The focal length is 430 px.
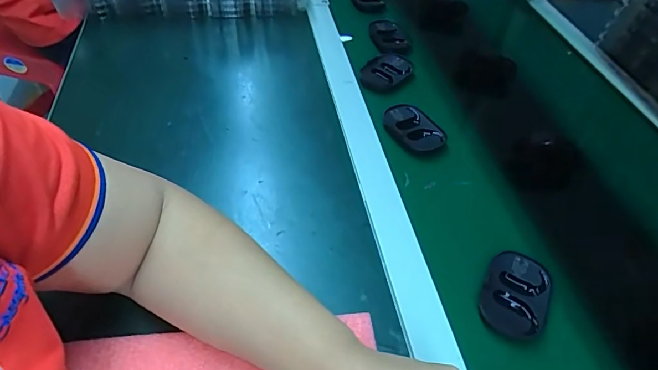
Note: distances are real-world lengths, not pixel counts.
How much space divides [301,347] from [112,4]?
0.62 meters

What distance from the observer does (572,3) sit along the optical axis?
3.049ft

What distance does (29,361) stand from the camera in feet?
0.71

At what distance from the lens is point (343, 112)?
1.852 feet

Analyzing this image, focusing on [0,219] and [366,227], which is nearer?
[0,219]

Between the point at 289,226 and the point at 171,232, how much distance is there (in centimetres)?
13.6

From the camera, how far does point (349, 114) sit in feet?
1.84

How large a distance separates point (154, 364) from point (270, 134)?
28.6 centimetres

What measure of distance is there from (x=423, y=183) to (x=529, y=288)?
0.519 feet

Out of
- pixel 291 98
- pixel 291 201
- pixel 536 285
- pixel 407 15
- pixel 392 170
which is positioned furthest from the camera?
pixel 407 15

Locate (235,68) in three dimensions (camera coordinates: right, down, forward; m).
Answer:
(-0.137, -0.170, 0.622)

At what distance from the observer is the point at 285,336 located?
28.8cm

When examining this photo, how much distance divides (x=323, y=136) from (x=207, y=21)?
33.1 centimetres

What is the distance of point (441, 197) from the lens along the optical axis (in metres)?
0.49

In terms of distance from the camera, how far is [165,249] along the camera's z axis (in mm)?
314

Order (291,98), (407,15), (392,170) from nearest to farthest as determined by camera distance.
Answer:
(392,170) → (291,98) → (407,15)

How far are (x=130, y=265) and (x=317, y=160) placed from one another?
235mm

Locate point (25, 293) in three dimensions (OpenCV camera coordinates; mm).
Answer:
(-154, 55, 216)

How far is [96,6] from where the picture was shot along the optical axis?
0.65 metres

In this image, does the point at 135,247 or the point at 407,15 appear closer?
the point at 135,247

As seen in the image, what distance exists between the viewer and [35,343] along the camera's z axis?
222mm

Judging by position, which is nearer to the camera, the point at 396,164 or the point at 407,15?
the point at 396,164

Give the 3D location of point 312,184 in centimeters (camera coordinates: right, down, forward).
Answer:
(-1.9, -0.1, 46.9)
